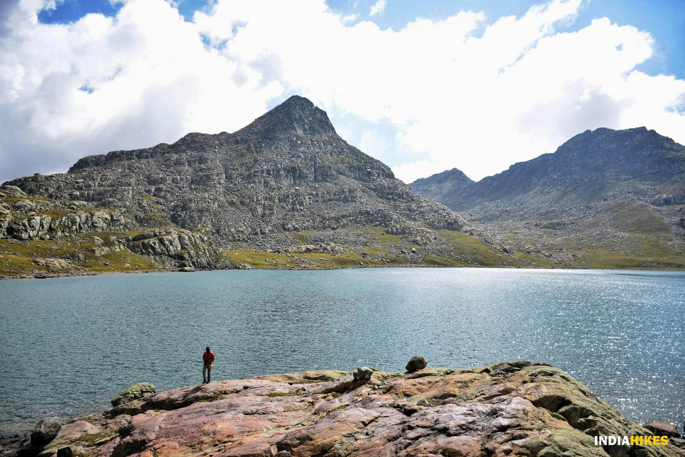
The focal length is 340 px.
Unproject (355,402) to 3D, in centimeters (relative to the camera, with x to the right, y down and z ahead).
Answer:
(92, 1266, 2444)

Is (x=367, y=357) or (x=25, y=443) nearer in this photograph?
(x=25, y=443)

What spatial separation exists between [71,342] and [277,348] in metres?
37.7

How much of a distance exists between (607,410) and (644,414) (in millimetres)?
26401

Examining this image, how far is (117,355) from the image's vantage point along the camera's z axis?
175 ft

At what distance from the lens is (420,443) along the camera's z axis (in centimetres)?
1661

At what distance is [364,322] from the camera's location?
78.1m

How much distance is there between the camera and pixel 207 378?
40.8m

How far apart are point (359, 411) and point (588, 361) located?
2024 inches

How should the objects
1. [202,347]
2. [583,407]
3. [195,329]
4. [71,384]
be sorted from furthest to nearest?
[195,329], [202,347], [71,384], [583,407]

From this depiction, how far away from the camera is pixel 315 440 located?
62.1 ft

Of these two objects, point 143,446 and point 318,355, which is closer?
point 143,446

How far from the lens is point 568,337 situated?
225ft

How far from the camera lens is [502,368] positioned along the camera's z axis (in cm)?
2573

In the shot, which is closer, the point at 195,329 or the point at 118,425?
the point at 118,425

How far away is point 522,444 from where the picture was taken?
14.9 metres

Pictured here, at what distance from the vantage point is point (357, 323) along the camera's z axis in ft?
252

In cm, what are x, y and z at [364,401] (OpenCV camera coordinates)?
(153, 1224, 2375)

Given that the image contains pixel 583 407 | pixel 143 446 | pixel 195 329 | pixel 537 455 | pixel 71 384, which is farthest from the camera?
pixel 195 329

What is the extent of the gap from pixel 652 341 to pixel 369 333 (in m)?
55.6

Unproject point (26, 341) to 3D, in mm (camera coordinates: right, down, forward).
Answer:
(-56645, 20200, 60188)

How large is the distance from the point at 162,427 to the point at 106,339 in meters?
47.9

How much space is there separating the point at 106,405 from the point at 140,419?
1317cm
